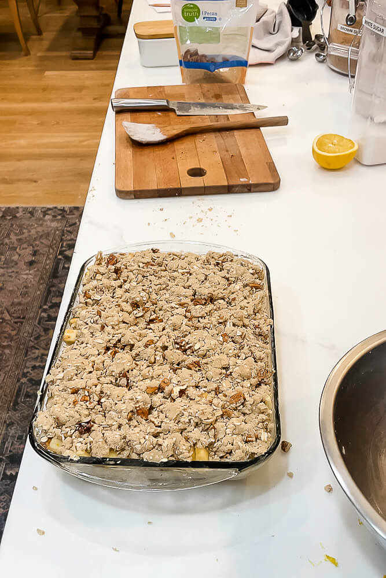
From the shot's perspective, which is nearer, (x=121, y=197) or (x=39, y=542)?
(x=39, y=542)

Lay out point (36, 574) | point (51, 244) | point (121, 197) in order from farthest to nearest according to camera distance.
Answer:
point (51, 244) → point (121, 197) → point (36, 574)

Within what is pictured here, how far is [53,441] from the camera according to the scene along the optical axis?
1.67ft

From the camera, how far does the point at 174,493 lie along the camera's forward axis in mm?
537

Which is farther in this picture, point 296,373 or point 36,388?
point 36,388

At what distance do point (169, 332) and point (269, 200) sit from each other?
462 millimetres

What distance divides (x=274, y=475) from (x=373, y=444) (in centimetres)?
12

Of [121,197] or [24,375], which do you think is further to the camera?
[24,375]

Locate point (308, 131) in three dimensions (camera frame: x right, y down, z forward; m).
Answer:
(0.27, -0.37, 1.17)

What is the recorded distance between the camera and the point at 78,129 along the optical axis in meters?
2.70

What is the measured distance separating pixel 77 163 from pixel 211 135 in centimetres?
149

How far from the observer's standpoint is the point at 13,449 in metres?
1.33

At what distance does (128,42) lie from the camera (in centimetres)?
163

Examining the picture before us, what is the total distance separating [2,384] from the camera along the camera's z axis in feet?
4.85

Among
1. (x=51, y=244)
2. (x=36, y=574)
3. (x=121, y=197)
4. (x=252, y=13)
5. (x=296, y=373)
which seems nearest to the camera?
(x=36, y=574)

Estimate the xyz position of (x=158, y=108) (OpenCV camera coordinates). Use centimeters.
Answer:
(-8, -43, 118)

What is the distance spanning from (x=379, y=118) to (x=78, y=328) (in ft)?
2.35

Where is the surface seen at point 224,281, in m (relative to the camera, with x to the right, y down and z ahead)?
(0.04, -0.01, 0.69)

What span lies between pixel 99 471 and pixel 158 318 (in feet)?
0.69

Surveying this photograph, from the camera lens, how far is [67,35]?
12.5 ft

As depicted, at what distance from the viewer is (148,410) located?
530 mm

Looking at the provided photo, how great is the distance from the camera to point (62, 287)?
1.78 meters

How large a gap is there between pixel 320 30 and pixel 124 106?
861mm
